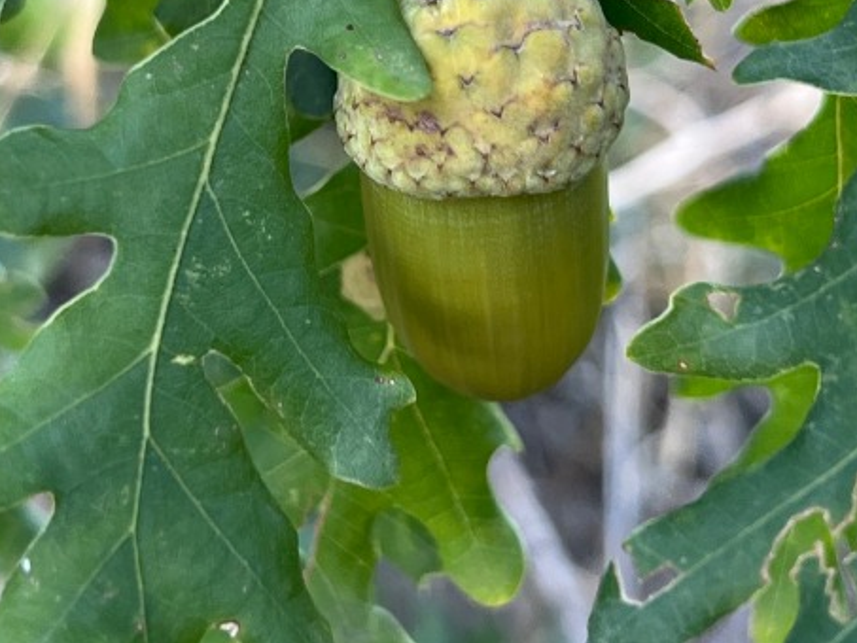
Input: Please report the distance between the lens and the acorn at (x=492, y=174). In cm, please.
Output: 14.3 cm.
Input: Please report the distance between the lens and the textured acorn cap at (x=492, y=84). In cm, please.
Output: 13.9 cm.
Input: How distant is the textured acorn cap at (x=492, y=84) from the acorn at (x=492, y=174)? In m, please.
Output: Around 0.007 m, point to point.
